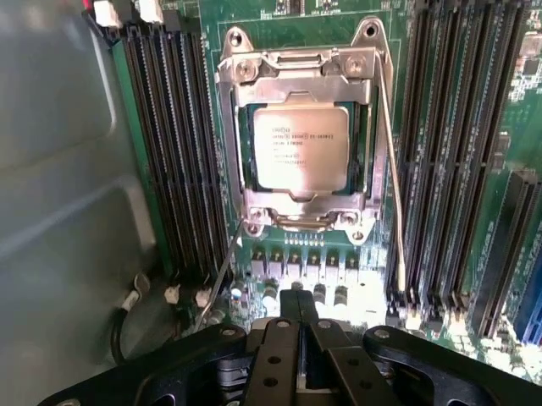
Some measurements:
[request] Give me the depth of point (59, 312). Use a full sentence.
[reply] The picture puts point (59, 312) at a depth of 144 millimeters.
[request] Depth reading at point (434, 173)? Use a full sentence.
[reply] Measured from the camera, point (434, 173) is 149 millimeters away.
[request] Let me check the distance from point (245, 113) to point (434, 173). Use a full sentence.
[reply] As the crow flies, point (245, 113) to point (434, 173) is 90 millimeters.
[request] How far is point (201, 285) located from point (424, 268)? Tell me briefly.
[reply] Straight-line distance, point (201, 285) to point (424, 268): 125 millimeters.
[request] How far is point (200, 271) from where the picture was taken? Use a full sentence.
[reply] Point (200, 271) lies at roughly 205 millimeters from the camera.
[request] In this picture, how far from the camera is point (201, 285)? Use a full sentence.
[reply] Point (201, 285) lies at roughly 199 millimeters from the camera.
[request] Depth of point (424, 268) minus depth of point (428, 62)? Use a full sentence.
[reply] The distance from the camera to point (424, 268) exceeds that to point (428, 62) by 40 millimeters.
